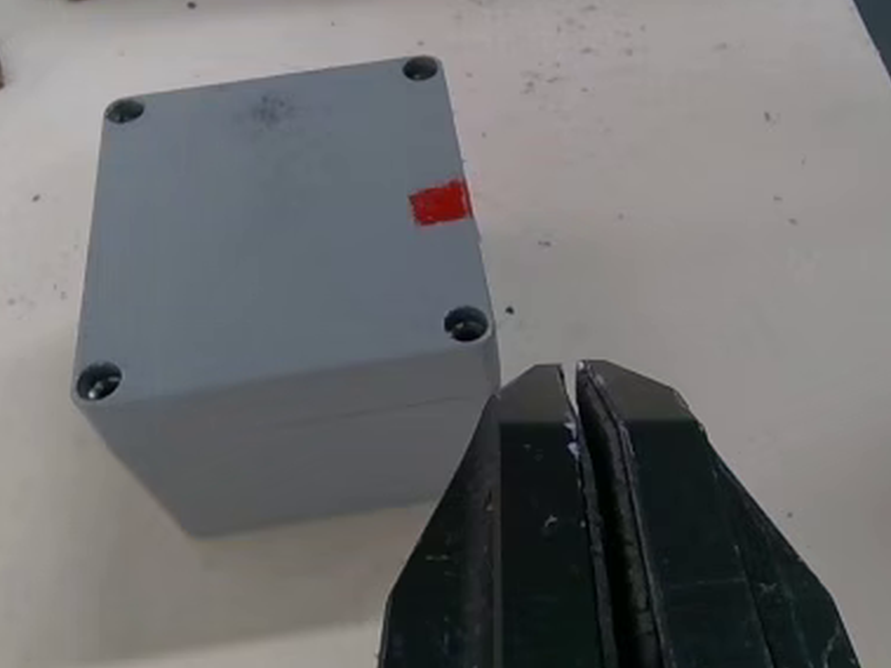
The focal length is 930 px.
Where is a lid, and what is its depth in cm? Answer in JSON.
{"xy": [276, 215], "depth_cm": 17.2}
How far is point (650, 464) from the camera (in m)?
0.073
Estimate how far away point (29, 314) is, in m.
0.227
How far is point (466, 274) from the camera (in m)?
0.162
